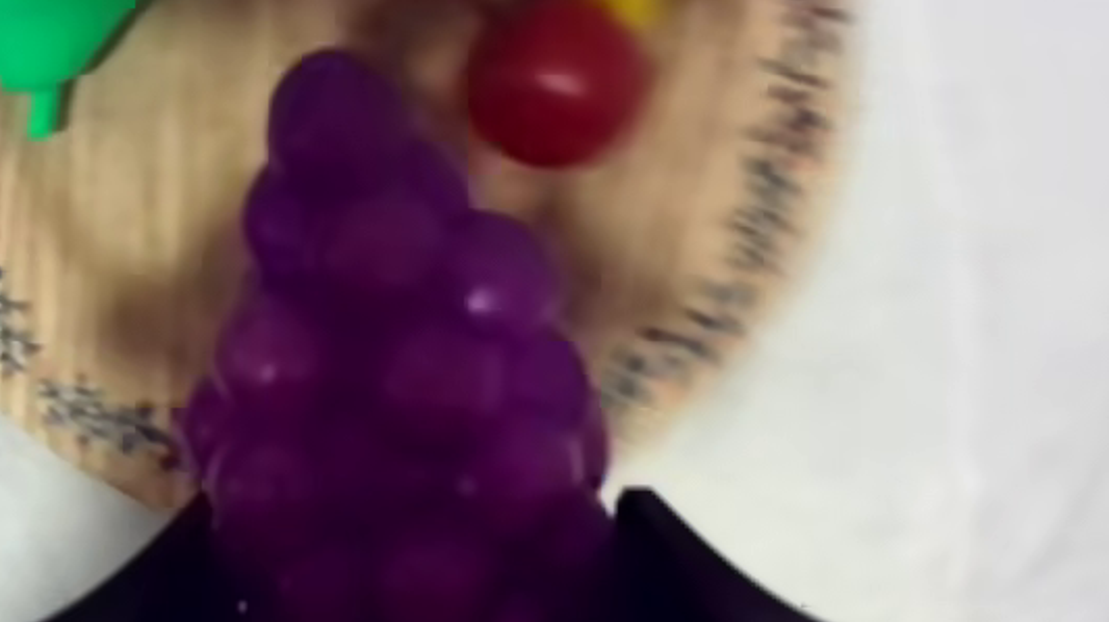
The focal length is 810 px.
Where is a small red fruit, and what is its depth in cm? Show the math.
Location: (552, 75)
Opposite edges: (487, 33), (622, 130)
Size in pixels = sqrt((622 - 487)**2 + (130 - 33)**2) = 166 px
True size ~ 4.0 cm
Distance from the camera = focal length * true size / size in pixels = 810 * 4.0 / 166 = 19.5 cm
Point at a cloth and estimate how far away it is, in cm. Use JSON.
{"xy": [985, 358], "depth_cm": 26.3}
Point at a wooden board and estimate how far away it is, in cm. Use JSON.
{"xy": [737, 254], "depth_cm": 22.9}
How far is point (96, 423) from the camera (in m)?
0.217
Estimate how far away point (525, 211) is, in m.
0.225
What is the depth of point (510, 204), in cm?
22.4
